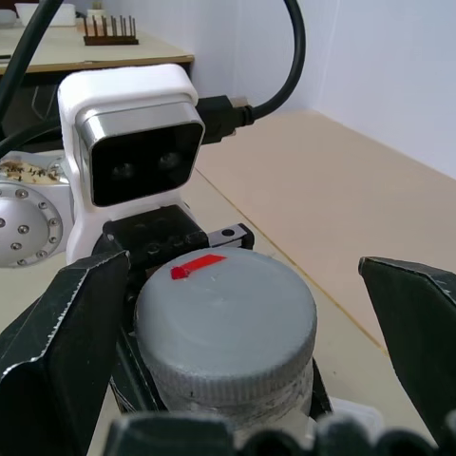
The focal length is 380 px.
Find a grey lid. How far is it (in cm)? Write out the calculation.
Pixel: (226, 332)
Edge pixels: (137, 336), (315, 315)
Size in pixels = √((315 - 137)² + (336 - 315)²) = 179 px
Real size ≈ 4.6 cm
Depth = focal length · real size / size in pixels = 380 · 4.6 / 179 = 9.8 cm
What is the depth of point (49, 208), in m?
0.19
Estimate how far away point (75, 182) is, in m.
0.14
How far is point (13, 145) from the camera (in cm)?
15.3
